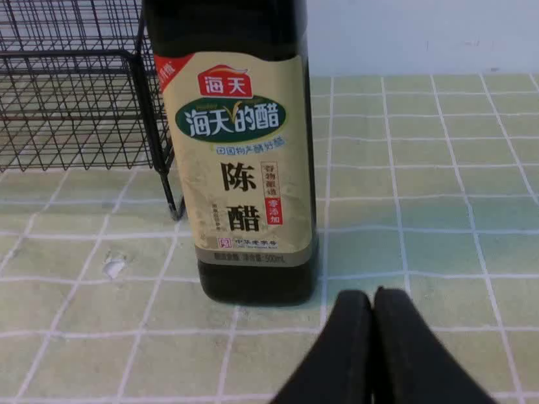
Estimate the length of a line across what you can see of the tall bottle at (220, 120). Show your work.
True size ≈ 6.4 cm
Edges: (169, 123), (310, 115)
Size in the image = sqrt((310 - 169)^2 + (123 - 115)^2) = 141 px
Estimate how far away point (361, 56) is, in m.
0.603
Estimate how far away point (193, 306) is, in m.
0.339
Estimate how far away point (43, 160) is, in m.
0.477
